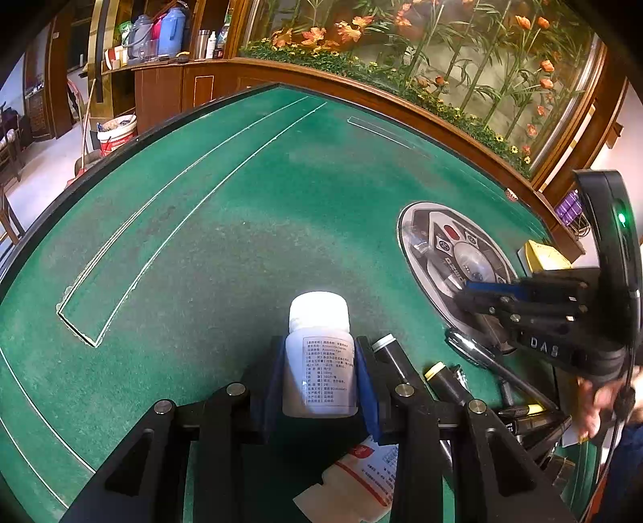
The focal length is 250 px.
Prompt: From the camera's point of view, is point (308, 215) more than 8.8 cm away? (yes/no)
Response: Yes.

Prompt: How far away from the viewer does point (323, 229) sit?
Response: 19.0 cm.

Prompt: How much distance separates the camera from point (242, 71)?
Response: 87.2 cm.

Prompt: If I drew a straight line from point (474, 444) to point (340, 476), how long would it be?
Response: 5.5 cm.

